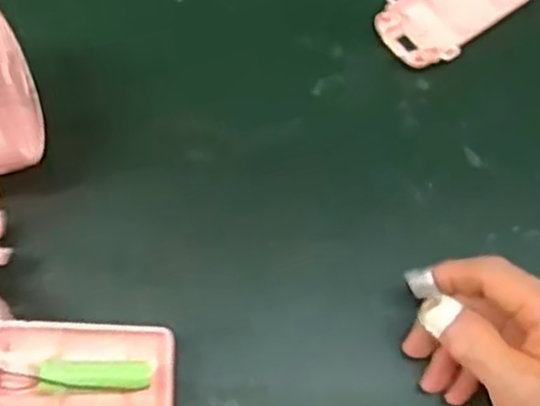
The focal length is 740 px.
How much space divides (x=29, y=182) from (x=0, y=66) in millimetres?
70

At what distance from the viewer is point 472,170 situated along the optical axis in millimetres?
414

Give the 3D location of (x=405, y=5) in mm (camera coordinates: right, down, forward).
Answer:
(83, -122, 445)

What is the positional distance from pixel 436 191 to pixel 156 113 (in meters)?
0.170

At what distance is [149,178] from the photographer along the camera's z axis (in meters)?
0.441

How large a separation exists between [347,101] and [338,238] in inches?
3.18

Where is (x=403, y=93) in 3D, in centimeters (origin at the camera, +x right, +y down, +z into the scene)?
(7.9, -6.5, 43.0)

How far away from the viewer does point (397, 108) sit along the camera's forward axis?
0.427 meters

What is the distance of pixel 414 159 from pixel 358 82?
5.9 centimetres

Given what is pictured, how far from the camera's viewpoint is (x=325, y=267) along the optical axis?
0.422 m

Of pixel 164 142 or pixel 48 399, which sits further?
pixel 164 142

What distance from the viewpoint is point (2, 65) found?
38.9 centimetres

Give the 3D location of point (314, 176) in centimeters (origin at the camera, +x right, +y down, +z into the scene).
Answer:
(2.6, -1.5, 43.2)

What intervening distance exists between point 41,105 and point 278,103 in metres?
0.134

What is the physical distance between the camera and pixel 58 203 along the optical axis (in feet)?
1.406

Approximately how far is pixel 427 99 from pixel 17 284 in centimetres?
24.5

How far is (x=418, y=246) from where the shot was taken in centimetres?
41.0

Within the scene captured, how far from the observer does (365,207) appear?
1.384ft

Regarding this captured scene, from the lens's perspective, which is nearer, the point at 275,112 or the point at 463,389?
the point at 463,389

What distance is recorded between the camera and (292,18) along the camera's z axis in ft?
1.485
